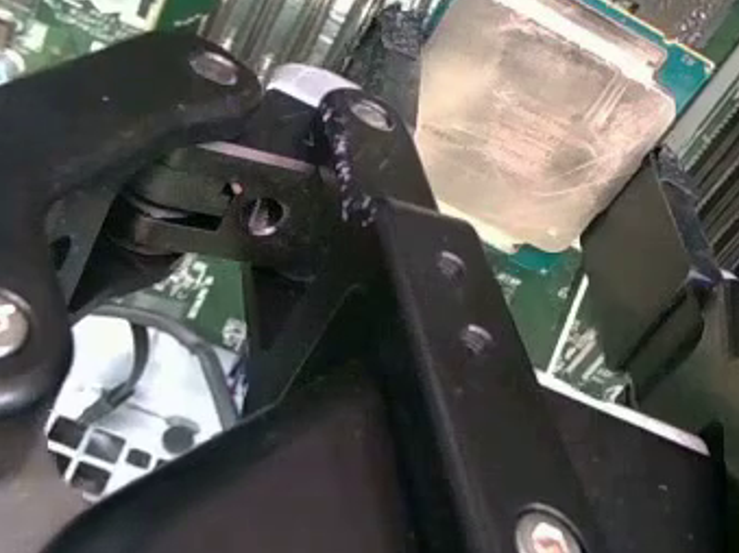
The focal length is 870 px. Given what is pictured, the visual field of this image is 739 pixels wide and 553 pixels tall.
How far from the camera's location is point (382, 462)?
0.237 ft

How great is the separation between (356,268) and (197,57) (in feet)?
0.11

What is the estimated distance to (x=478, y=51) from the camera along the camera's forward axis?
13.3 centimetres

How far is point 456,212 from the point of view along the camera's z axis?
15.3cm

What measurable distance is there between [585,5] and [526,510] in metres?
0.09

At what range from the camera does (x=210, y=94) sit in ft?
0.33

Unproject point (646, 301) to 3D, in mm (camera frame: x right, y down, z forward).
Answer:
(42, 4, 129)

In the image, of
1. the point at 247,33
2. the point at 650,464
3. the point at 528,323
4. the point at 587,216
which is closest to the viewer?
the point at 650,464

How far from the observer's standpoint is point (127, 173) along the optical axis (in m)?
0.09

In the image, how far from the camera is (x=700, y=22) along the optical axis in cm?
18.5

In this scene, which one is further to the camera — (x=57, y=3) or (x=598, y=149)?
(x=57, y=3)

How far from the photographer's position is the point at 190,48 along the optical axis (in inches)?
4.17

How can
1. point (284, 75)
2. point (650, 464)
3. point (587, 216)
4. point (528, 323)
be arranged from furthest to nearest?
point (528, 323) > point (587, 216) > point (284, 75) > point (650, 464)

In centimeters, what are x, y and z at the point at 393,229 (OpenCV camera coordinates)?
(0.3, -0.5, 8.9)

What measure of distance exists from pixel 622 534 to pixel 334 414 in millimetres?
27

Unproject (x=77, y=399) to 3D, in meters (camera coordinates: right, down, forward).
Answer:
(-0.097, 0.040, 0.309)

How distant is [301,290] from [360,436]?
40 mm

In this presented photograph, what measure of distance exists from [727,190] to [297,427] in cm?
17.5

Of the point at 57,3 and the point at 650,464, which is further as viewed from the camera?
the point at 57,3

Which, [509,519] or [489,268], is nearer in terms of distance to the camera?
[509,519]

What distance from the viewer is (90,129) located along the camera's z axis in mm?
86

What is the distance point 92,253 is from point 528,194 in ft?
0.25

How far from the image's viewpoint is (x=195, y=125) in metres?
0.10
